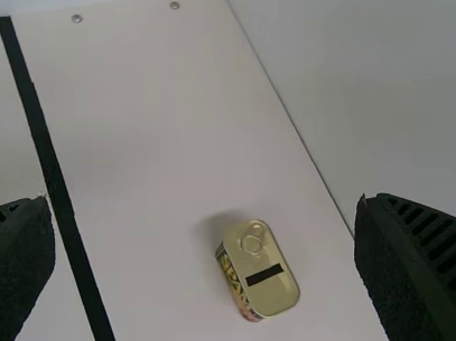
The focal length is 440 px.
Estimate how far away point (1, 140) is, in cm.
49.0
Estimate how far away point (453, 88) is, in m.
0.374
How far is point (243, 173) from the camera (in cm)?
54.8
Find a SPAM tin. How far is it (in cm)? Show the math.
Location: (253, 264)
Edge pixels: (233, 225), (276, 313)
Apparent size = sqrt((276 - 233)^2 + (313 - 225)^2) = 98 px
Real size ≈ 9.9 cm
Distance from the camera = focal length * real size / apparent size = 440 * 9.9 / 98 = 44.4 cm
